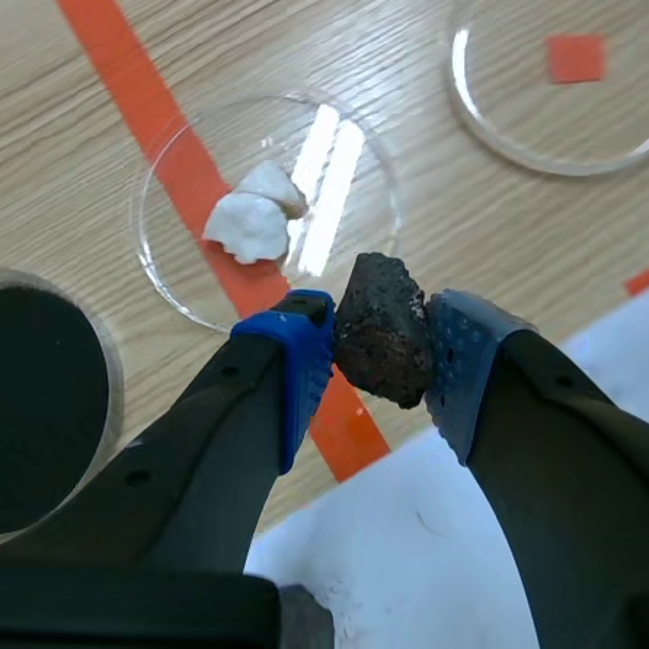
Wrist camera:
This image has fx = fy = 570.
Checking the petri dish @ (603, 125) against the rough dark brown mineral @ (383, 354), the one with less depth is the rough dark brown mineral.
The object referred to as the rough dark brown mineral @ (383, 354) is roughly 0.04 m long.
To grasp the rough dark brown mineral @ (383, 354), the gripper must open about 0.02 m.
